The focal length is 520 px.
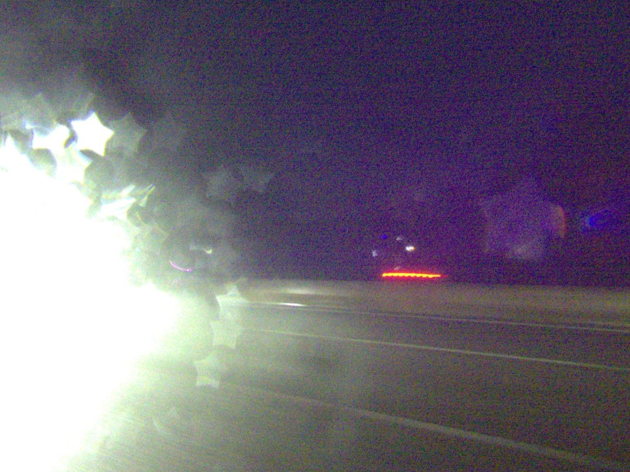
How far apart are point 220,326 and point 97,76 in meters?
10.2

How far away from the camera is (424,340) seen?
31.0 feet

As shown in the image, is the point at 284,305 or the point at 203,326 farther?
the point at 284,305

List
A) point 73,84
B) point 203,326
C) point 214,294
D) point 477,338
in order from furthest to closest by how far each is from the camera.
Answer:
point 214,294 > point 203,326 > point 477,338 > point 73,84

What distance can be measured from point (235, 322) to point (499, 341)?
18.2 feet

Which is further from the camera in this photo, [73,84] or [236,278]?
[236,278]

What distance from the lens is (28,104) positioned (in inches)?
57.8

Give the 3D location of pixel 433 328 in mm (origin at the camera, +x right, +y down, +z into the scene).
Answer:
(2348, 1819, 10738)

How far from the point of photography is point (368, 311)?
14142 mm

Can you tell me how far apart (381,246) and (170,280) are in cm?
2769

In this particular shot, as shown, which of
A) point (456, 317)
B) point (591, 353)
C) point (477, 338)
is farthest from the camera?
point (456, 317)

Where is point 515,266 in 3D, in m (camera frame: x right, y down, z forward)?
(4.58, 0.70, 12.67)

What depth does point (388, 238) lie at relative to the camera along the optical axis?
44554mm

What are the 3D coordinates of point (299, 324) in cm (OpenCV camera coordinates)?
(-37, 190, 1138)

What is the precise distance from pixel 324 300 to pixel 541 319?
224 inches

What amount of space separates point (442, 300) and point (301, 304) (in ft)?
13.7

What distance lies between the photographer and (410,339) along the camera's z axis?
9.51m

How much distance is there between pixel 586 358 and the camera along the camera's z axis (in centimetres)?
778

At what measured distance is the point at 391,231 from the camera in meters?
44.5

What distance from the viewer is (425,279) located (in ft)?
54.4

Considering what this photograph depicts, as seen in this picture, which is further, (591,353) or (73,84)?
(591,353)

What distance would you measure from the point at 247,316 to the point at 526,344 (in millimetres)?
6674

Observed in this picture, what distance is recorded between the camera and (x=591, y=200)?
125 ft
